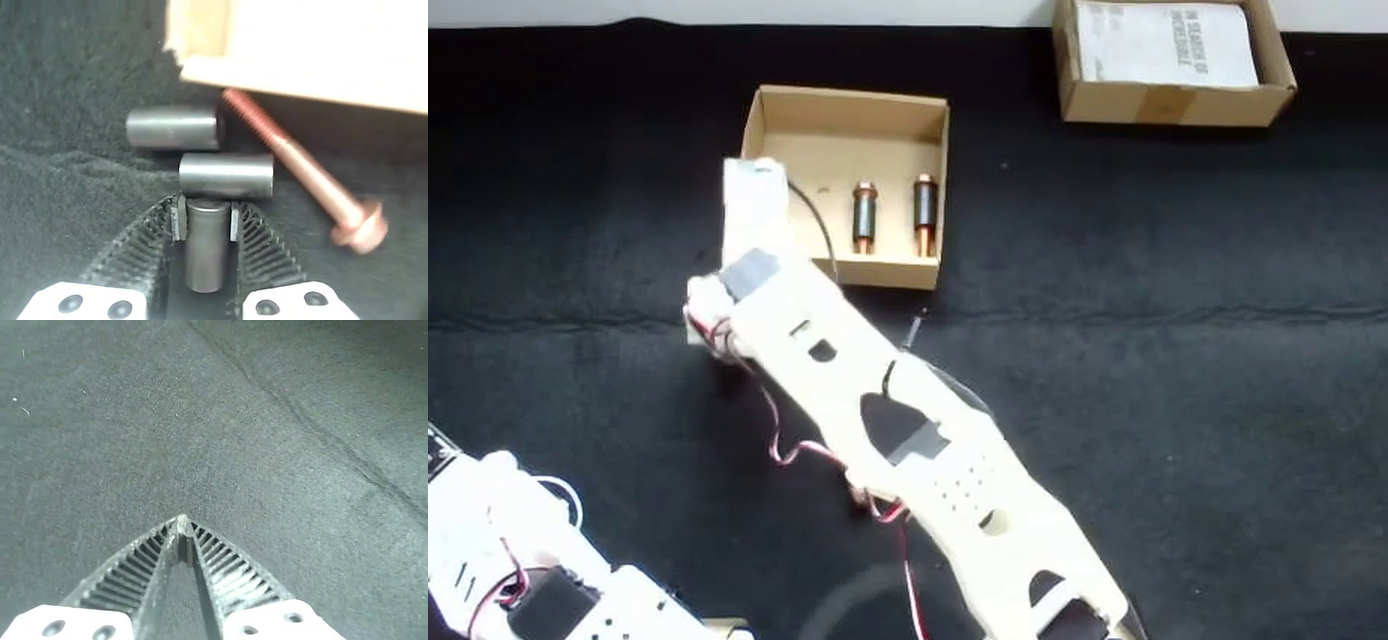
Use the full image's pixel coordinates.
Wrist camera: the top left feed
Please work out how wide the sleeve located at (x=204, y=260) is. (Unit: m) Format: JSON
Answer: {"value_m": 0.017}
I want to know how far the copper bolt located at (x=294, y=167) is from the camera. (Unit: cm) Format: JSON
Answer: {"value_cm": 12.0}
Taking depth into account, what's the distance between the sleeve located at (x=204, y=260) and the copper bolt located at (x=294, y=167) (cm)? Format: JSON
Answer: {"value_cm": 5.1}
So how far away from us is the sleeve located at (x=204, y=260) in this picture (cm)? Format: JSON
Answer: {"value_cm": 12.1}
